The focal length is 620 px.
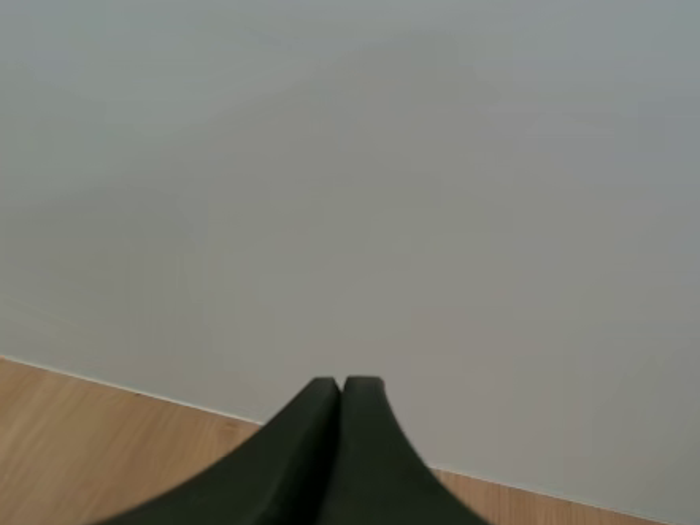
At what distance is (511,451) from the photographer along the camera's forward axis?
40.4 cm

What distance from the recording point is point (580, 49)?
0.254 m

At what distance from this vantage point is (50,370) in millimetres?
454

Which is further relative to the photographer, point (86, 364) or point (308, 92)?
point (86, 364)

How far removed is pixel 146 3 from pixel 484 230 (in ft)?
0.639

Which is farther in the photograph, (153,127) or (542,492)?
(542,492)

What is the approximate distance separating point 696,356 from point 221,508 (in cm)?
33.7

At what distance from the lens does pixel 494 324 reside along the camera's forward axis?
0.348m

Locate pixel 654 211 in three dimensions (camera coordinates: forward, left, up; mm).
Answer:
(288, -150, 25)

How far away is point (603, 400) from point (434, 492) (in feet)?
1.082

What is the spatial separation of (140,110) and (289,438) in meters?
0.271

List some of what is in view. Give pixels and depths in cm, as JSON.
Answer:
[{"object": "plain wall", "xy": [413, 84], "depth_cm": 28.0}]

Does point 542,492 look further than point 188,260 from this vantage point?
Yes

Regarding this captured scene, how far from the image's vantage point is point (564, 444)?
1.283 ft

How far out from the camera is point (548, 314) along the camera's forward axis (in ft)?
1.103

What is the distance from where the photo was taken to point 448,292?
1.124 feet

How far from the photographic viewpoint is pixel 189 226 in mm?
357

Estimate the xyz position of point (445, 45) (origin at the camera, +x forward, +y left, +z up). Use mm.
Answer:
(266, -42, 97)
